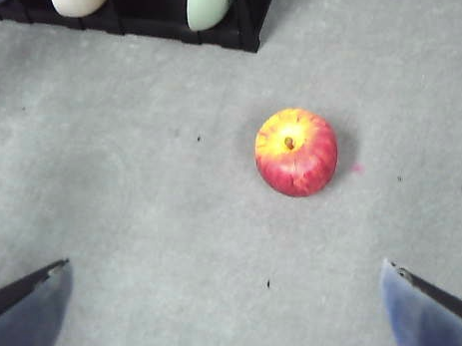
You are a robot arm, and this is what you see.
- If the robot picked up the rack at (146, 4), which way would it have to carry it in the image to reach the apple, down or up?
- down
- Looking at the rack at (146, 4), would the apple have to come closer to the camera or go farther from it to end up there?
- farther
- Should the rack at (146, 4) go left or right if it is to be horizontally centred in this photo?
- right
